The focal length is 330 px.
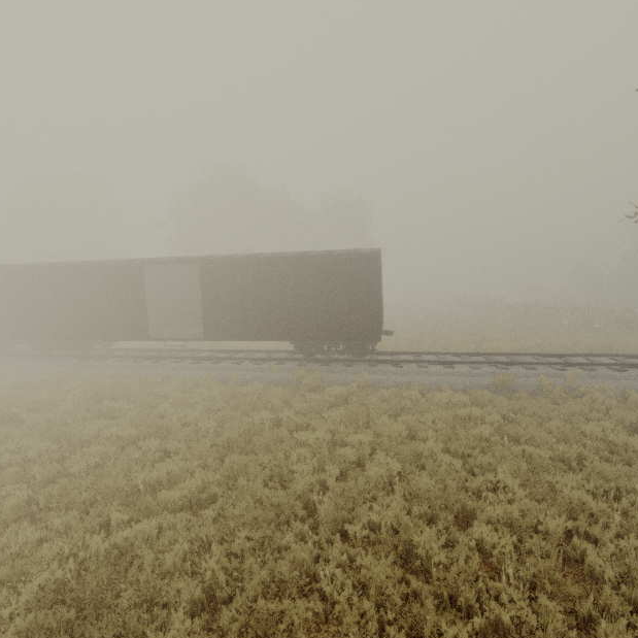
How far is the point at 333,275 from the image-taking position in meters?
13.6

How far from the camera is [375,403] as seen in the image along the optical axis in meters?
10.8

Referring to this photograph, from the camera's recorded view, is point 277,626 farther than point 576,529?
No

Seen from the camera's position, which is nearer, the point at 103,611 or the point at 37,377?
the point at 103,611

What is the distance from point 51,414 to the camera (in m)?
10.1

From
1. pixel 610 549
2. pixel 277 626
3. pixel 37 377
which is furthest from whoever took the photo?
pixel 37 377

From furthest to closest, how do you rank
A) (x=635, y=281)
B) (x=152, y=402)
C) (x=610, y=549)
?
(x=635, y=281), (x=152, y=402), (x=610, y=549)

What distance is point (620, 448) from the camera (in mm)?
7708

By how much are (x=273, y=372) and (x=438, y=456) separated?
8.14 metres

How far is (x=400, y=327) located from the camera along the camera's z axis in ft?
86.7

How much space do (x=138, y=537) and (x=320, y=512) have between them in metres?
2.95

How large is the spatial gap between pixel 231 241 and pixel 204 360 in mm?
21179

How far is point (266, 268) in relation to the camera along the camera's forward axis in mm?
14103

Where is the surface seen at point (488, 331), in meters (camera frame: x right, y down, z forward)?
(11.79, 0.84, 22.97)

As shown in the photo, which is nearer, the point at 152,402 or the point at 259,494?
the point at 259,494

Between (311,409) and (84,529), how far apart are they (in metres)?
5.99

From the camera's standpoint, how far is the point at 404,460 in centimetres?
746

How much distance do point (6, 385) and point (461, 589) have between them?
661 inches

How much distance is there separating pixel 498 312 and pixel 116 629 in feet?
111

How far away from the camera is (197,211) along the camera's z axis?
34800 millimetres

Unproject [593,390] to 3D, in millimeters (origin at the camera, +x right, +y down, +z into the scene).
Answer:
(8979, 2320, 10793)

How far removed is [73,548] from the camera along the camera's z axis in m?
5.42
